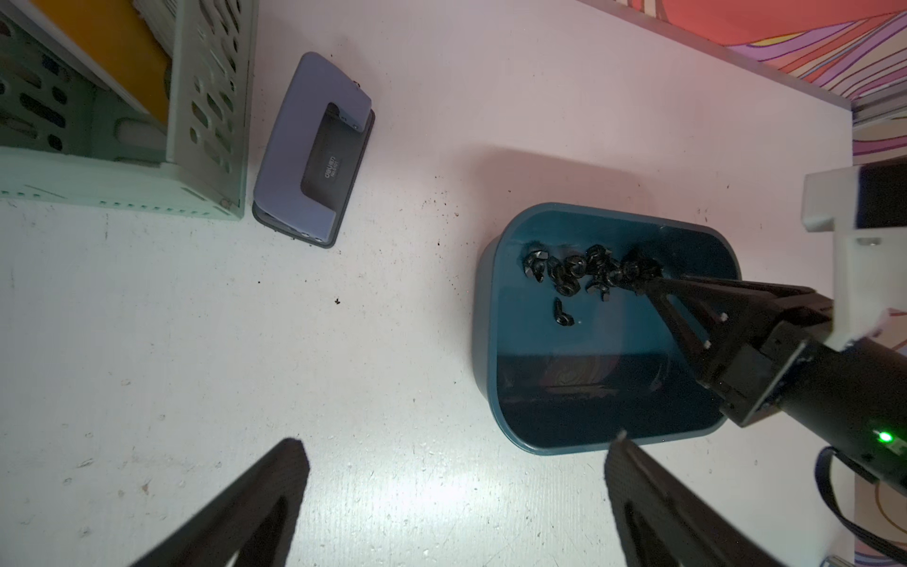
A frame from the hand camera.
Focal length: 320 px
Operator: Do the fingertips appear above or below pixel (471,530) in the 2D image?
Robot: Above.
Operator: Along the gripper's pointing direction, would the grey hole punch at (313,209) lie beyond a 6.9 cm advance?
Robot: Yes.
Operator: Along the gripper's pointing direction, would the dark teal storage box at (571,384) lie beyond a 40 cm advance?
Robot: No.
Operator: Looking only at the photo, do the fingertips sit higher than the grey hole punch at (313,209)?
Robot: No.
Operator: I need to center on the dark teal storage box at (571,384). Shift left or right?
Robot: Right.
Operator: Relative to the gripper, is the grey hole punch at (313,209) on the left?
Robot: Yes.
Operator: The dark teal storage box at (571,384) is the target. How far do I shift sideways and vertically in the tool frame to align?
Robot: Right by 11.1 cm and down by 13.1 cm.
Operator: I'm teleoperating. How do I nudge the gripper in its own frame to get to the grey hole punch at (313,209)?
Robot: Left by 9.0 cm, up by 3.3 cm and forward by 13.8 cm.
